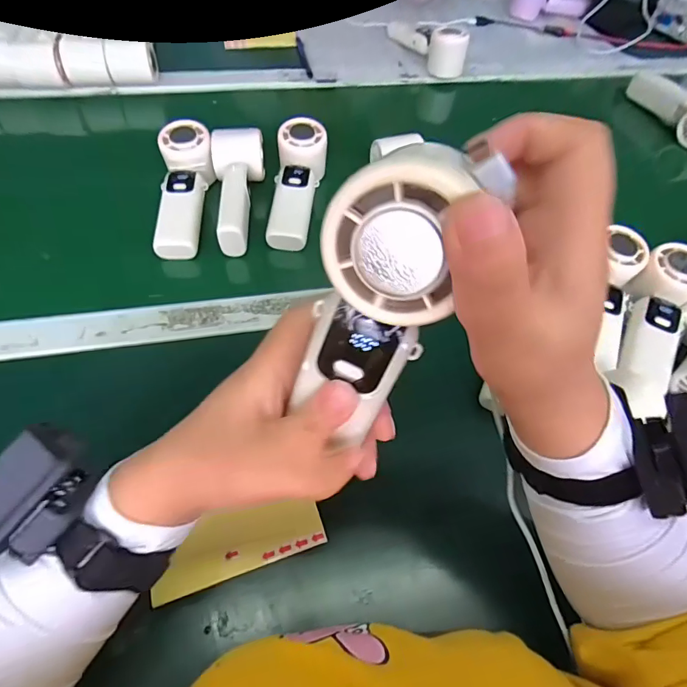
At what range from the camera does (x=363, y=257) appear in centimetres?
15.1

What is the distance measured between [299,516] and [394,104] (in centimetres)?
77.5

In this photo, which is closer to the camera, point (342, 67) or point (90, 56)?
point (90, 56)

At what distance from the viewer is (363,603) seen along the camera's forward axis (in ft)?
0.98

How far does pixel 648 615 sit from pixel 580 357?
17.6cm

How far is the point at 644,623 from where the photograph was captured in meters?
0.23

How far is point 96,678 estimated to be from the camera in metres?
0.27

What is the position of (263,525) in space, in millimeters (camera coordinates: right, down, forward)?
(-57, 130, 317)

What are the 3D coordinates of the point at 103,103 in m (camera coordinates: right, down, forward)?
(-0.343, -0.343, 0.636)

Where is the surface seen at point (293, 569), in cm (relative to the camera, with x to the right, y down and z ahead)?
(-3.5, 15.8, 31.1)

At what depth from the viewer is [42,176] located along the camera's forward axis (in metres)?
0.68

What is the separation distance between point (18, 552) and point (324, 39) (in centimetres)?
80.8

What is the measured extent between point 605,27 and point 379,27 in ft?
1.48

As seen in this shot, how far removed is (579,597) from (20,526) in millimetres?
299

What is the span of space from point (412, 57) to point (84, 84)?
0.49 metres

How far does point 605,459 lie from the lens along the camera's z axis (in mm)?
199

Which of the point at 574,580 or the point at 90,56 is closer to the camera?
the point at 574,580

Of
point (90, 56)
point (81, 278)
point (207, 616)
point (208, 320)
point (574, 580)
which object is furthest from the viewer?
point (81, 278)

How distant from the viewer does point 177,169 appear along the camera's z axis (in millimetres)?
489

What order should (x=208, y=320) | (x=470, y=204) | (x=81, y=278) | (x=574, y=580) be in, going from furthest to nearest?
(x=81, y=278), (x=208, y=320), (x=574, y=580), (x=470, y=204)

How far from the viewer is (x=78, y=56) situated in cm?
58.6

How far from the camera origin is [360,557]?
31.6 centimetres

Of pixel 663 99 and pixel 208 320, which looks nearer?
pixel 208 320
